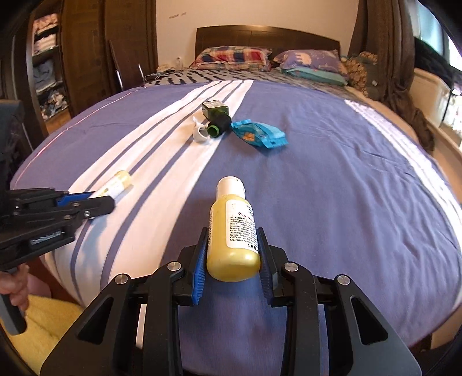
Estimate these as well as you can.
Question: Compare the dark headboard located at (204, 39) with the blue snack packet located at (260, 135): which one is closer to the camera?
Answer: The blue snack packet.

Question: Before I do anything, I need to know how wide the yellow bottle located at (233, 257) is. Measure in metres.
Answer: ~0.028 m.

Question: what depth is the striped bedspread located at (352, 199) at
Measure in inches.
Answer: ~6.5 in.

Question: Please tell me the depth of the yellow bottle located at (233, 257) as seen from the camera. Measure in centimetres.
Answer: ~8.6 cm.

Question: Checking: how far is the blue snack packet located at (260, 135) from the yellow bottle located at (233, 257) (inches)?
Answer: ~7.3 in.

